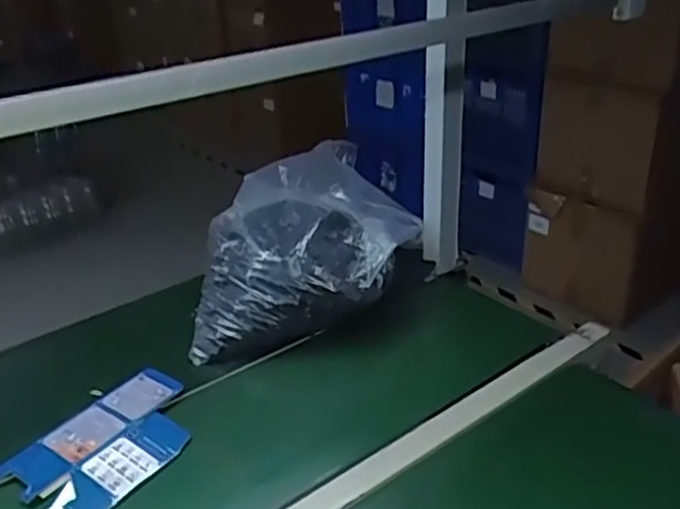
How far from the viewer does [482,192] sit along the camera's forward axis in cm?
249.9

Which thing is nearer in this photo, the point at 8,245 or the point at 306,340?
the point at 306,340

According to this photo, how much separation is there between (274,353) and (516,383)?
347mm

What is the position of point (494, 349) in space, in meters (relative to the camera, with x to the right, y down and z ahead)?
(0.242, 0.149, 1.089)

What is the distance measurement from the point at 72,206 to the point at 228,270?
1.827 metres

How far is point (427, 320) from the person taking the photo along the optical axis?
110.7 centimetres

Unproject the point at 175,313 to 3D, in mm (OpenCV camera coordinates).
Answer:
(-243, 86, 1026)

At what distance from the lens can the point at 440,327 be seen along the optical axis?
1105 mm

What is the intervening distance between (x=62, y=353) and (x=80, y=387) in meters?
0.063

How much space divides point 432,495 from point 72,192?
2214 mm

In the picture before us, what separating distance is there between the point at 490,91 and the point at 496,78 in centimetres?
6.0

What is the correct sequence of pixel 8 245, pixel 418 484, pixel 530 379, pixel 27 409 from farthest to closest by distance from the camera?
pixel 8 245, pixel 530 379, pixel 27 409, pixel 418 484

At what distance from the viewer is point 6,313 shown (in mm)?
2489

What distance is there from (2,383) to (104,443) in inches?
7.62

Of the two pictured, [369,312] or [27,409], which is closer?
[27,409]

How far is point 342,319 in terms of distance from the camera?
1.045 m

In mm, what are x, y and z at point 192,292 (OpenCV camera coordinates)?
(-224, 58, 1059)

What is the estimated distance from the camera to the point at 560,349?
1012 millimetres

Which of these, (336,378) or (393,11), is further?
(393,11)

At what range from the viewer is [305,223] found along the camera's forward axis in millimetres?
1042

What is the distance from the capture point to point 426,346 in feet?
3.624

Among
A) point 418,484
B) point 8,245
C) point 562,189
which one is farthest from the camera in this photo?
point 8,245

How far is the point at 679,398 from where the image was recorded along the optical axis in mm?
1332
